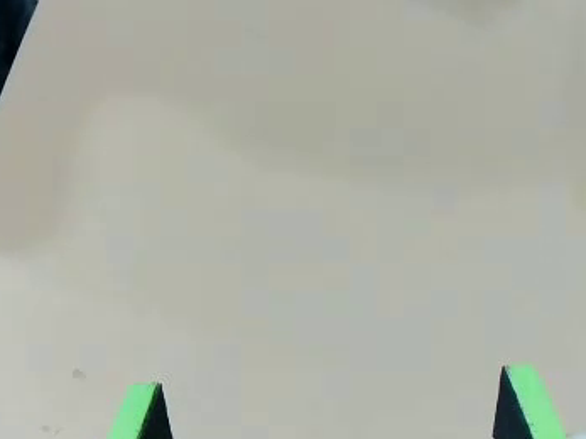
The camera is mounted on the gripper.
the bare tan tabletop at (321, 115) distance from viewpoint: 0.498 metres
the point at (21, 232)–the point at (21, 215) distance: 0.017 metres
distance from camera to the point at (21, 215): 0.529 metres
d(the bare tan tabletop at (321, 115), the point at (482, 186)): 0.143 metres
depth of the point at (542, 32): 0.479 metres
